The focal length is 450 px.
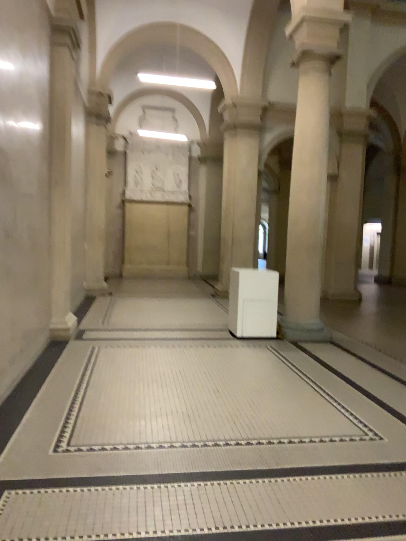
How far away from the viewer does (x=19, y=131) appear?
4.10 metres

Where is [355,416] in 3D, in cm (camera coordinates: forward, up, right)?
(378, -124, 127)

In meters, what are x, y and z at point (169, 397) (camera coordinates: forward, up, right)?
(4.06, -1.16, -0.31)

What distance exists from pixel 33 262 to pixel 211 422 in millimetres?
2631

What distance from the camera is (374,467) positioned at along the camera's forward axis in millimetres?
2938

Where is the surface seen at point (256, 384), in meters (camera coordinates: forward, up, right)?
(4.47, -1.15, 0.52)

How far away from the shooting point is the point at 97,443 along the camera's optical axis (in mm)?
3143

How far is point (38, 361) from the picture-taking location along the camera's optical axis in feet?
16.3

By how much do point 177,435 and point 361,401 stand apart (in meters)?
1.82

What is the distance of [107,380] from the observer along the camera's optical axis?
4434 mm

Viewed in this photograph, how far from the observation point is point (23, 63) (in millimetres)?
3992

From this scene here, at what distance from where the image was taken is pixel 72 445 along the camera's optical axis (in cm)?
310

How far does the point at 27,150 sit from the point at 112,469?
120 inches

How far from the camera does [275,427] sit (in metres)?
3.52

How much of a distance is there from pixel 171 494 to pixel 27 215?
10.2 feet

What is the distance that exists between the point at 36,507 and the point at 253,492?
121cm

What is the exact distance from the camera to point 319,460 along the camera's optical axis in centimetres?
301
